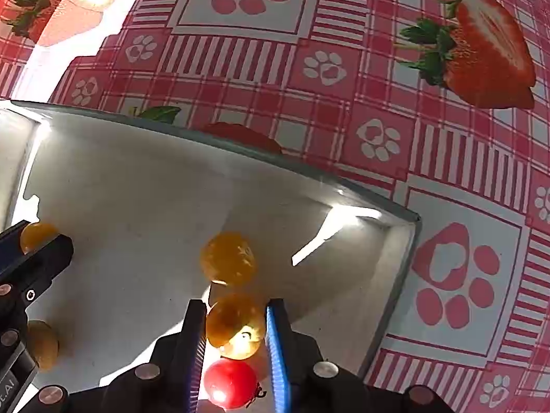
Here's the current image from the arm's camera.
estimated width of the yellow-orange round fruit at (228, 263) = 2.0 cm
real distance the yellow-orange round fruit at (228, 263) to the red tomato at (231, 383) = 4.6 cm
